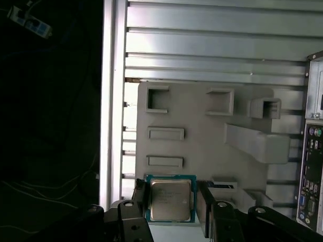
the spot at [254, 109] depth (from camera) - 12.3 inches
the spot at [70, 158] depth from viewpoint - 47.1 inches
the cpu at [169, 199] observed depth - 6.0 inches
camera-nearest of the spot at [102, 153] and the spot at [20, 140] - The spot at [102, 153]
the spot at [172, 120] camera range - 13.2 inches
range to the spot at [280, 33] - 13.1 inches
depth to the spot at [151, 126] - 13.2 inches
the spot at [280, 33] → the cpu at [169, 199] length - 12.8 inches
